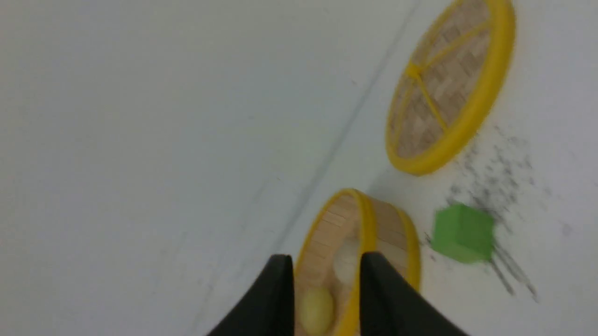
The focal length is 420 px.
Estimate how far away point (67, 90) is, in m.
0.815
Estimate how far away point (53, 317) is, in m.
1.151
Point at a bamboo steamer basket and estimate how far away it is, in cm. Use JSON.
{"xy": [370, 217], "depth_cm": 44.3}
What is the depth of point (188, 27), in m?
0.744
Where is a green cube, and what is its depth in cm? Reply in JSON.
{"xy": [461, 237], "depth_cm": 33.7}
